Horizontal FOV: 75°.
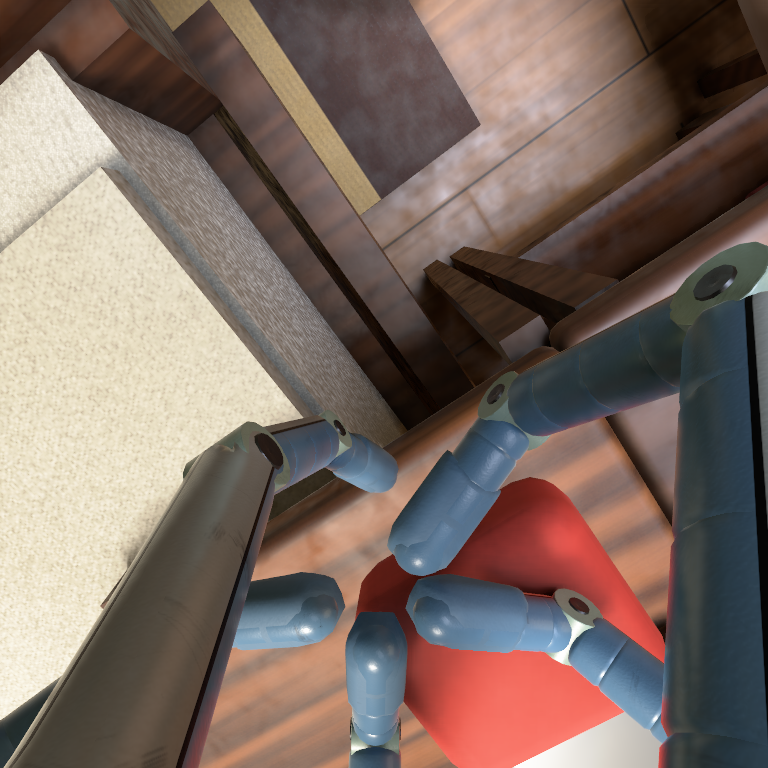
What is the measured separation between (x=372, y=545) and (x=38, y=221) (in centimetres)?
36.5

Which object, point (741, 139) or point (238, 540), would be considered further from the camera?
point (741, 139)

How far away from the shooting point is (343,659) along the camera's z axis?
0.386 metres

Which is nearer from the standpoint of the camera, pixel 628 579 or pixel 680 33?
pixel 628 579

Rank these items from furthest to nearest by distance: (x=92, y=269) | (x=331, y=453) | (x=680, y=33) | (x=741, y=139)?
(x=680, y=33)
(x=741, y=139)
(x=92, y=269)
(x=331, y=453)

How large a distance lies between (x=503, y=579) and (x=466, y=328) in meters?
0.982

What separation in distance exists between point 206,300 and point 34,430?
204 millimetres

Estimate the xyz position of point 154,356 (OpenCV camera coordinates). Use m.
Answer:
(-0.199, -0.024, 0.433)

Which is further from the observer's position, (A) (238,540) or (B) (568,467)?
(B) (568,467)

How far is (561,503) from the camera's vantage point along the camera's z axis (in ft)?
0.448

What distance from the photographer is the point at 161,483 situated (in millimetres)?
469

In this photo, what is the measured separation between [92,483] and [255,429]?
1.507 feet

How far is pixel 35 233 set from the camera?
40.2 cm

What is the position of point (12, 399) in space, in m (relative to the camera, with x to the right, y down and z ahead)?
(-0.330, 0.014, 0.443)

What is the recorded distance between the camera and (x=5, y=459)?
461 mm

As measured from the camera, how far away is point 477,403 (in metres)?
0.333

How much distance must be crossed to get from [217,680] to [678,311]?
73mm

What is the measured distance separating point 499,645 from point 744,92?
123.6cm

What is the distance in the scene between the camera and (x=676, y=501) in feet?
0.170

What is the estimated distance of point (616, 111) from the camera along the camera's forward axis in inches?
37.91

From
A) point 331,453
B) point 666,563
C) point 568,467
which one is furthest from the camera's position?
point 666,563

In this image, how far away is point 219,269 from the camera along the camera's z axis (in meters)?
0.457

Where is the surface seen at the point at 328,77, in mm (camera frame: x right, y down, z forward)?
(-102, -563, 917)
